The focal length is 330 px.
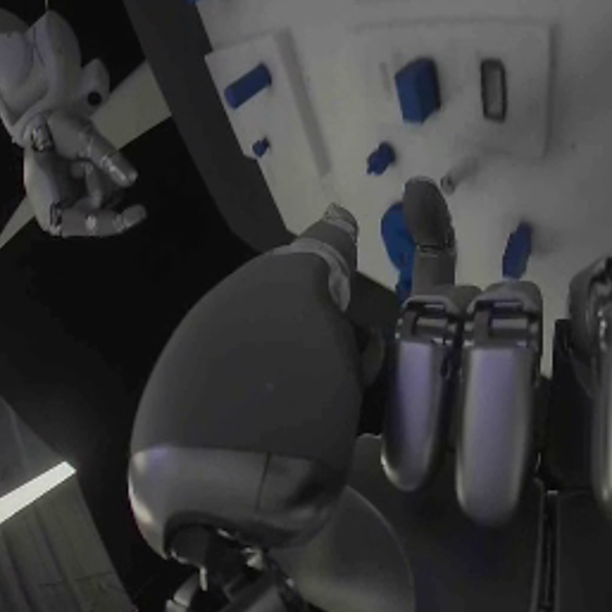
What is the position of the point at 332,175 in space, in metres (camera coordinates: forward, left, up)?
(0.282, -0.022, 0.095)

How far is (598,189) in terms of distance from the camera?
0.101 meters

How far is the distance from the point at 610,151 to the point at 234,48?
0.286m

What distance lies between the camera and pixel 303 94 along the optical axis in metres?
0.231

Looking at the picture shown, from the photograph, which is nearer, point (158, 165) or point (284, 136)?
point (284, 136)

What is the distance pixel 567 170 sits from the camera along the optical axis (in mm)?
109

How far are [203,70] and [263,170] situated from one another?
0.141 meters

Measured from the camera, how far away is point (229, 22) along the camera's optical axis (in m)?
0.254

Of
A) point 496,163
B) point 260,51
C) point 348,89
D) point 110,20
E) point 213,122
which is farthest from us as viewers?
point 110,20

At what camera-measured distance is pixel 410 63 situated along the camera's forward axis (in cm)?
13.4

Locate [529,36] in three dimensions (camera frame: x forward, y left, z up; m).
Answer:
(0.084, -0.082, 0.081)

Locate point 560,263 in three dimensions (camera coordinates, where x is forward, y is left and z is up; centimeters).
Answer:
(14.2, -14.0, 1.6)

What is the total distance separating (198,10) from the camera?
280 mm

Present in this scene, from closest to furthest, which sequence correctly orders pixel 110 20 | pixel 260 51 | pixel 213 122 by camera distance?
pixel 260 51, pixel 213 122, pixel 110 20

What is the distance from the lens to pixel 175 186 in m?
1.461

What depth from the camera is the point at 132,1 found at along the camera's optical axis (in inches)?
17.39

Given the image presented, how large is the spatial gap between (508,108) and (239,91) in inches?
7.49

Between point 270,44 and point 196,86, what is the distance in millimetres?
279

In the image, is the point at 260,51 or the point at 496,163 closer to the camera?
the point at 496,163

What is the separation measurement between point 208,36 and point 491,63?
0.307 metres

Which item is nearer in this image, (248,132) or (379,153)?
(379,153)

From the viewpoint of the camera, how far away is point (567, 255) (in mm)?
135

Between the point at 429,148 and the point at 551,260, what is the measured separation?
0.090 m
